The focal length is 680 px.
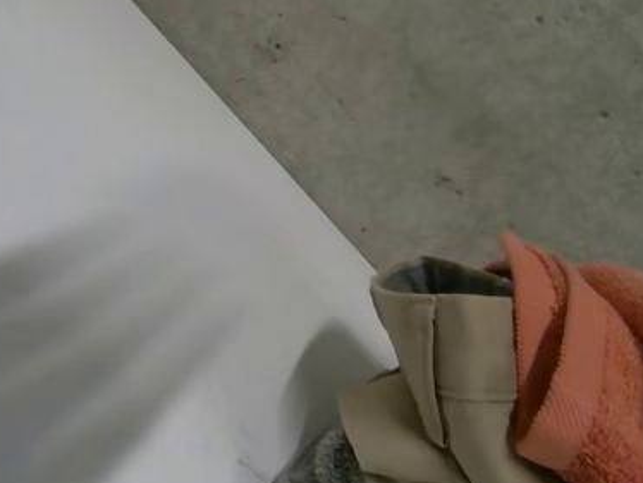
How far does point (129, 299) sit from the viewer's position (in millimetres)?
309

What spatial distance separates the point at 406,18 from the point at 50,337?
47.1cm

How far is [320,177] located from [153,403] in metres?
0.415

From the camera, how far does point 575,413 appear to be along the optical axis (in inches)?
9.43

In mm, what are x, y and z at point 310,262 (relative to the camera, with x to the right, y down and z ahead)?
(-10, 15, 542)

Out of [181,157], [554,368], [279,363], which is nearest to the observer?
[554,368]

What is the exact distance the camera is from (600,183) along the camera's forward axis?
623 millimetres

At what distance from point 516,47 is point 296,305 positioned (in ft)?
1.050

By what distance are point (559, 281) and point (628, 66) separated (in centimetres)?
36.6

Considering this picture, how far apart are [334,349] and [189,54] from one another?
35.4cm

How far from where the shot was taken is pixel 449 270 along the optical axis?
40.6 centimetres

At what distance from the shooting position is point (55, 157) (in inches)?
13.28

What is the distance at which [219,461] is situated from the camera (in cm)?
28.7

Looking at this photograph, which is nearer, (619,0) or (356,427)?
(356,427)

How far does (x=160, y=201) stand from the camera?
39.8 centimetres

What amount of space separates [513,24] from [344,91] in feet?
0.523

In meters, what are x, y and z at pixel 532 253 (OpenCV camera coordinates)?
(0.100, 0.005, 0.340)

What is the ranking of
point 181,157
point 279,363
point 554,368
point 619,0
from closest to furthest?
point 554,368, point 279,363, point 181,157, point 619,0

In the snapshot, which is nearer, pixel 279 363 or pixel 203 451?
pixel 203 451

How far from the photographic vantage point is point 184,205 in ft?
1.390

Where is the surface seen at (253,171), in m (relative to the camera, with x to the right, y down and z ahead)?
(-0.060, -0.062, 0.590)

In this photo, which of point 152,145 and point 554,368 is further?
point 152,145

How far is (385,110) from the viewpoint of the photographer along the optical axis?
639 mm
